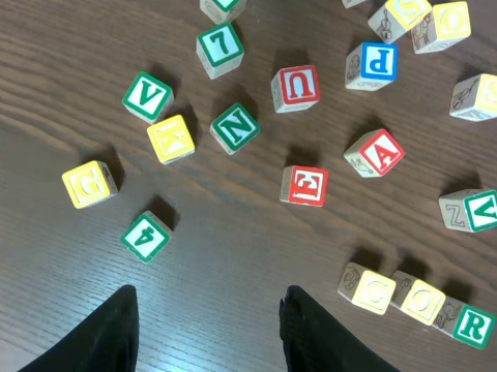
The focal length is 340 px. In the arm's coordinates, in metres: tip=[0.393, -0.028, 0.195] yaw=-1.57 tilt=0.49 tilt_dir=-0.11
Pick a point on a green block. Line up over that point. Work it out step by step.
Green block: pixel (146, 238)
Going straight down, the gripper lands at: (191, 230)
Error right in the picture ≈ -0.036 m
Error up in the picture ≈ -0.003 m
Picture right, in the arm's axes = (cos(yaw), sin(yaw)) = (cos(-1.57), sin(-1.57)) = (0.001, -1.000)
Picture up, in the arm's axes = (-sin(yaw), cos(yaw)) = (1.000, 0.001)
Move = error right × picture right + error up × picture up = -0.036 × (0.001, -1.000) + (-0.003) × (1.000, 0.001) = (-0.003, 0.036) m
Target = tip + move = (0.393, -0.028) + (-0.003, 0.036) = (0.390, 0.008) m
Length of the move = √((-0.003)² + 0.036²) = 0.036 m
Lined up before the move (within 0.02 m)? 0.036 ≥ 0.02, so no
